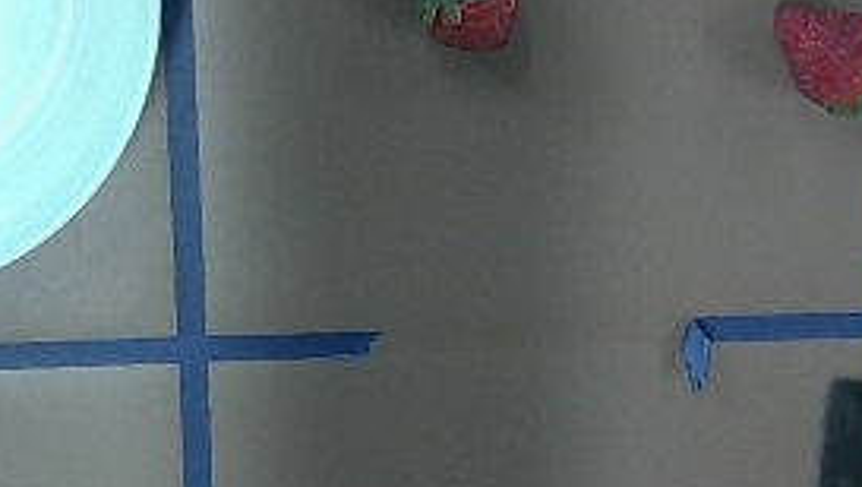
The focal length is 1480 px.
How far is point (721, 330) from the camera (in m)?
0.501
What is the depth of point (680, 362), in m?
0.505
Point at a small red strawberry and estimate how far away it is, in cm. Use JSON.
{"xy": [844, 55], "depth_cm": 44.7}
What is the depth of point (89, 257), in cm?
49.1
